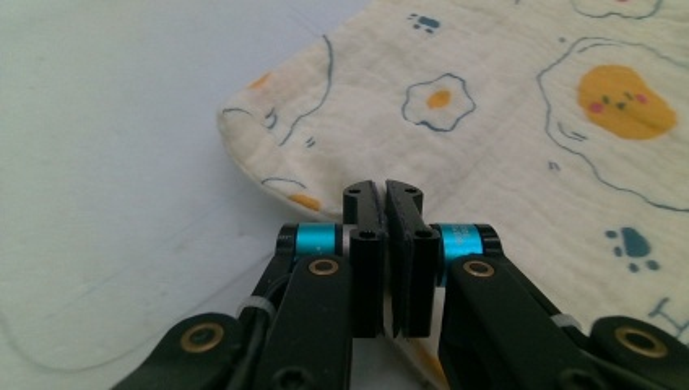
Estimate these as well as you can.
What's the as-the-crow-flies distance from the surface at column 298, row 233 to the surface at column 124, row 299?
~6.4 centimetres
Measure how far the surface at column 465, row 70 and the surface at column 402, row 31 are from each other.
~3.4 centimetres
What's nearer the camera in this picture, the surface at column 124, row 299 or the surface at column 402, row 31?
The surface at column 124, row 299
